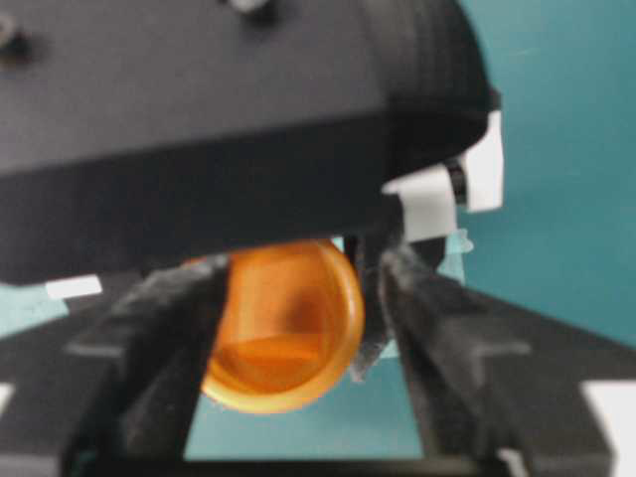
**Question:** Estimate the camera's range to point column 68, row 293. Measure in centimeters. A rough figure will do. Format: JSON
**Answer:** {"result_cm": 18}

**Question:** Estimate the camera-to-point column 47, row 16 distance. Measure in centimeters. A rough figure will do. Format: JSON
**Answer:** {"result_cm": 10}

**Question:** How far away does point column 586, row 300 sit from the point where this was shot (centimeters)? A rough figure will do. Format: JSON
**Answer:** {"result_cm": 27}

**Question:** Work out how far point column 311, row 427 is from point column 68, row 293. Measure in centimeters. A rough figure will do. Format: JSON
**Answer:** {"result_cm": 14}

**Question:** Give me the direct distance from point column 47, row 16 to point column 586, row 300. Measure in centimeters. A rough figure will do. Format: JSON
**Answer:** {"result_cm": 24}

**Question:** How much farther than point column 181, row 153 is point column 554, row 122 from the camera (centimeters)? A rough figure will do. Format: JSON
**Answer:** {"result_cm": 21}

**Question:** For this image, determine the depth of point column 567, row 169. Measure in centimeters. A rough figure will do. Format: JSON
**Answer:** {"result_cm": 29}

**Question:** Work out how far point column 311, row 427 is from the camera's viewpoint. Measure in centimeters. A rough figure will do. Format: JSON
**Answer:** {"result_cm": 28}

